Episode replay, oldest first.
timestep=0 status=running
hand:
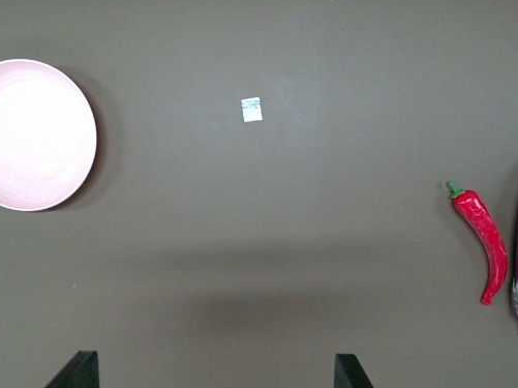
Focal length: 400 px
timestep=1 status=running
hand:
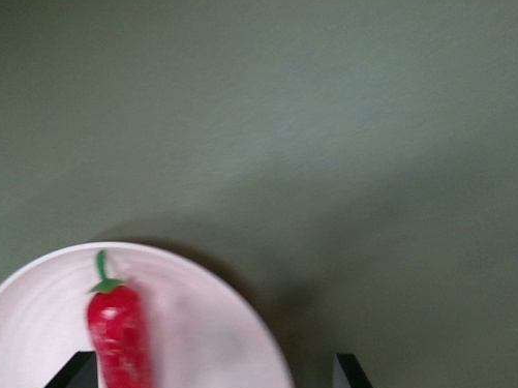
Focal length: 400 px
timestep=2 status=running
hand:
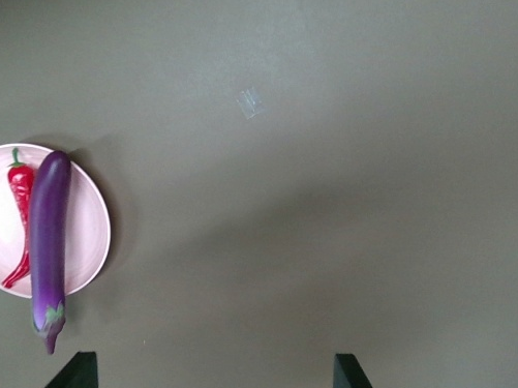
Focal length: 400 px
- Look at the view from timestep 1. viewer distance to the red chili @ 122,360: 21.2 cm
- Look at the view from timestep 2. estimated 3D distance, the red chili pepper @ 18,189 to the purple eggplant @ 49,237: 7.1 cm
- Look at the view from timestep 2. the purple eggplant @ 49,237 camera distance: 44.2 cm
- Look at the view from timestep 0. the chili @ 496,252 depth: 52.9 cm
